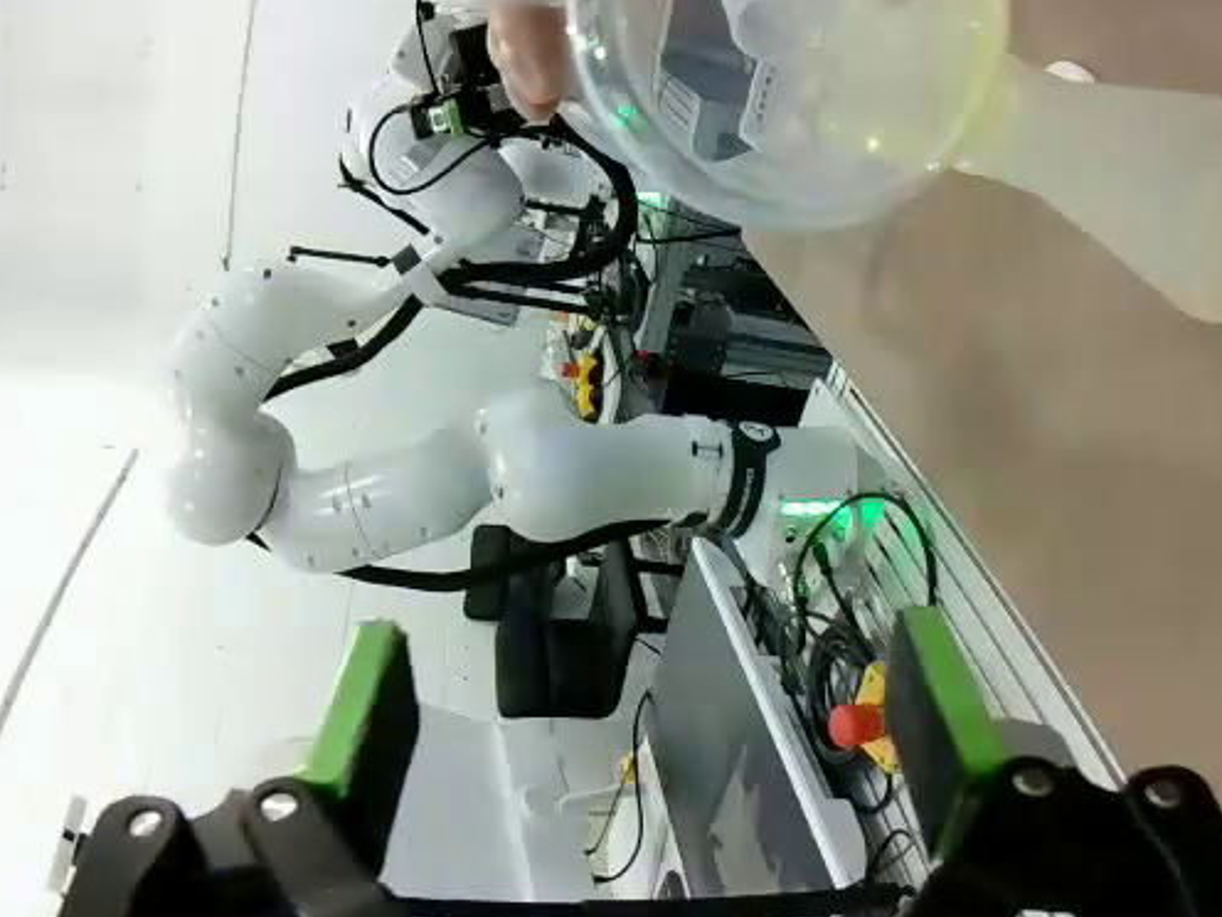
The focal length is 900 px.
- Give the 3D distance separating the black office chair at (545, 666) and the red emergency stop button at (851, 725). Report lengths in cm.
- Around 177.9cm.
